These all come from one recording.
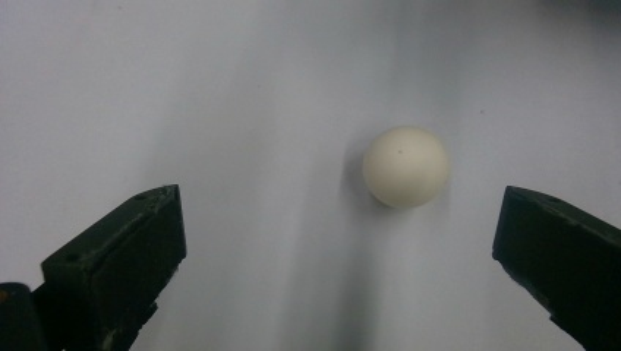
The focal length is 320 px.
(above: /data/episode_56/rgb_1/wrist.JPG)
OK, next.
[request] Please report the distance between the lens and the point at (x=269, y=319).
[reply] 15.1 cm
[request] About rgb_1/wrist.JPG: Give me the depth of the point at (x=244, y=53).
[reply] 20.7 cm
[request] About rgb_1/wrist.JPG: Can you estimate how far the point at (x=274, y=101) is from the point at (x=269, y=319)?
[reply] 12.2 cm
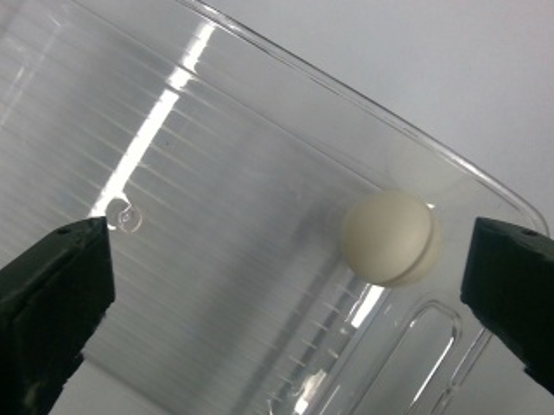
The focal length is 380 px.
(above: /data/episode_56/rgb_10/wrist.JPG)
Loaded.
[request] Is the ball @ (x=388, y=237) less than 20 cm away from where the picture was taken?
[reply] yes
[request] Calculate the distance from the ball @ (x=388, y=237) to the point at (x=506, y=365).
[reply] 10.6 cm
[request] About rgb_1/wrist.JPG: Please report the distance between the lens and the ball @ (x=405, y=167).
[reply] 13.6 cm
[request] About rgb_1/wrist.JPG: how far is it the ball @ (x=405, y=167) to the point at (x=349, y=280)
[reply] 6.2 cm
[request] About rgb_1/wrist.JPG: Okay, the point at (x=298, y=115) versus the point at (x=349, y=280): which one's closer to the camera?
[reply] the point at (x=349, y=280)
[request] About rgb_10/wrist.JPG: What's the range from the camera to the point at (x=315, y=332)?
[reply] 18.1 cm
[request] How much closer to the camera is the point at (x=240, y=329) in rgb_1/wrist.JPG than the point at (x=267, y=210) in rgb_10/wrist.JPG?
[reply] 2.9 cm
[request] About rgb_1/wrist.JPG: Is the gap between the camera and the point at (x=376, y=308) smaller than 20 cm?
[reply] yes
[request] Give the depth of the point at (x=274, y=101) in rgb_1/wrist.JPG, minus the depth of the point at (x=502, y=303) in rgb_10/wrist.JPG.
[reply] 11.1 cm
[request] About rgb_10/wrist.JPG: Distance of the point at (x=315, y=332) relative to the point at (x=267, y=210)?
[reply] 6.3 cm
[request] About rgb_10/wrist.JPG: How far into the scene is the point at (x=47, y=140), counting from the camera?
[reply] 17.5 cm
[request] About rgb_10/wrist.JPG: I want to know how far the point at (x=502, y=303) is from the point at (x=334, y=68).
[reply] 13.1 cm
